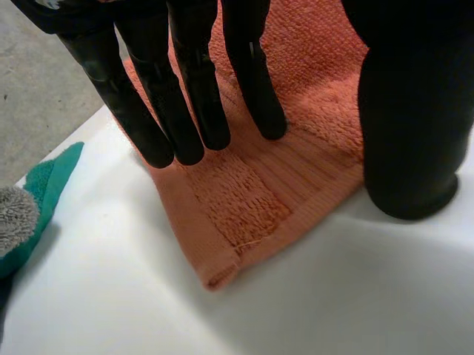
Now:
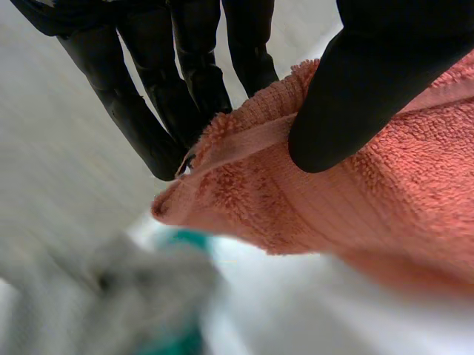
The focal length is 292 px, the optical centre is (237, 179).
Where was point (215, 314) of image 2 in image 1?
[26, 275]
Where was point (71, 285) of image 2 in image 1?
out of view
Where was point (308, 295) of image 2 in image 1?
[154, 214]
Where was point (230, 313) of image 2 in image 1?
[47, 267]
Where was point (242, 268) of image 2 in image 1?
[82, 206]
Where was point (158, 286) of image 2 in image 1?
out of view
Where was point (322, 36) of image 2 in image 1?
out of view
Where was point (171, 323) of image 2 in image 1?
out of view
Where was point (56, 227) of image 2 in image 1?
out of view
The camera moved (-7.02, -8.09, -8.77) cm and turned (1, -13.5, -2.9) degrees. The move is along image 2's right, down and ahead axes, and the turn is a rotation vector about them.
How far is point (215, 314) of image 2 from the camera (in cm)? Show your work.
In image 1: (26, 275)
Lens distortion: small
Without the rotation = (26, 275) rotated by (-1, 13.5, 2.9) degrees = (112, 260)
Disparity in x = 112 - 215 = -103 px
Pixels from centre = 112 - 237 = -125 px
Depth = (focal length * move right - pixels from centre * move ahead) / disparity = (292 * (-7.02) - (-125) * (-8.77)) / (-103) = (-2049.84 - 1096.25) / (-103) = -3146.09 / (-103) = 30.5 cm
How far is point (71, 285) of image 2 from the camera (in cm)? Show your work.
In image 1: out of view, so can't triangulate
Estimated depth ~ 27.7 cm
